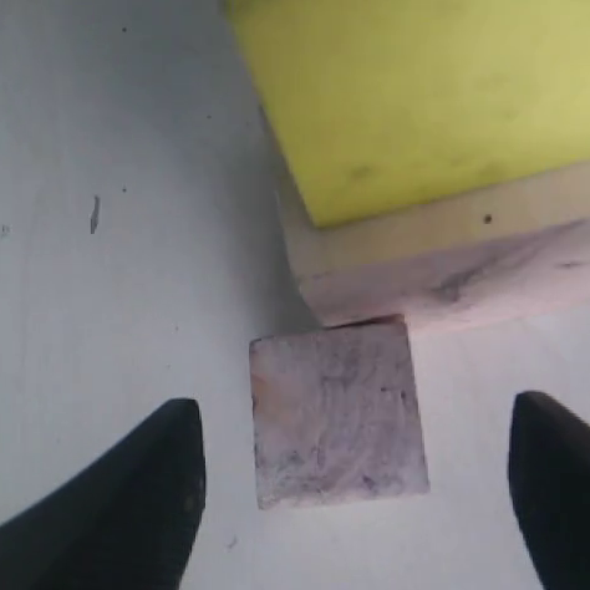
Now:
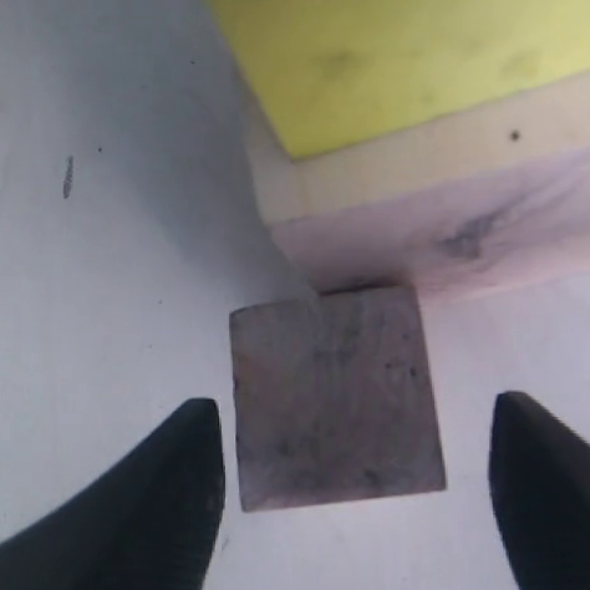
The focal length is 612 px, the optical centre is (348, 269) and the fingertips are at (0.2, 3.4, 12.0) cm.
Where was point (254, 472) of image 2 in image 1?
[269, 476]
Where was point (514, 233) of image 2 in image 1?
[487, 284]
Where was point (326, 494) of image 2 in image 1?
[330, 496]
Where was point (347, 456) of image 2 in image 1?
[348, 464]
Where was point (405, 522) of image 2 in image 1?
[391, 523]
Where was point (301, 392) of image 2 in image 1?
[310, 410]
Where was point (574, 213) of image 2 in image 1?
[535, 270]
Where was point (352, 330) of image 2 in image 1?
[353, 359]
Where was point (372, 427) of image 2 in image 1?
[369, 440]
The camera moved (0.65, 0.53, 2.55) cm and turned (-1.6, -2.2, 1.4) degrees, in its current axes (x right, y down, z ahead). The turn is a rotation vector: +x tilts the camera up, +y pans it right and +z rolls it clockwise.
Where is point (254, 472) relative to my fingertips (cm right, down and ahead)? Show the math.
Same point in image 1: (269, 476)
Lens distortion: small
Corrected for the turn = (269, 476) rotated by (1.6, 2.2, -1.4) degrees = (298, 458)
Disparity in x = 298 - 254 = 44 px
Pixels from centre = 298 - 348 = -50 px
Depth = (focal length * move right - pixels from centre * move ahead) / disparity = (612 * 0.65 - (-50) * 2.55) / 44 = (397.8 - (-127.5)) / 44 = 525.3 / 44 = 11.9 cm
Right of the camera = (x - centre x) * depth / focal length = (254 - 348) * 11.9 / 612 = -1.8 cm
Down from the camera = (y - centre y) * depth / focal length = (472 - 269) * 11.9 / 612 = 3.9 cm
Offset = (right, down, depth) - fingertips = (-1.8, 3.9, 11.9) - (0.2, 3.4, 12.0) = (-2.0, 0.5, -0.1) cm
Between the fingers? yes
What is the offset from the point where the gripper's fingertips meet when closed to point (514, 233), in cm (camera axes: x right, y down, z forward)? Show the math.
Same point in image 1: (487, 284)
Lens distortion: small
Corrected for the turn = (487, 284) rotated by (1.6, 2.2, -1.4) degrees = (512, 263)
Disparity in y = 263 - 233 = 30 px
Pixels from centre = 263 - 269 = -6 px
Depth = (focal length * move down - pixels from centre * move ahead) / disparity = (612 * 0.53 - (-6) * 2.55) / 30 = (324.36 - (-15.3)) / 30 = 339.66 / 30 = 11.3 cm
Right of the camera = (x - centre x) * depth / focal length = (514 - 348) * 11.3 / 612 = 3.1 cm
Down from the camera = (y - centre y) * depth / focal length = (233 - 269) * 11.3 / 612 = -0.7 cm
Offset = (right, down, depth) - fingertips = (3.1, -0.7, 11.3) - (0.2, 3.4, 12.0) = (2.9, -4.1, -0.7) cm
Between the fingers? no
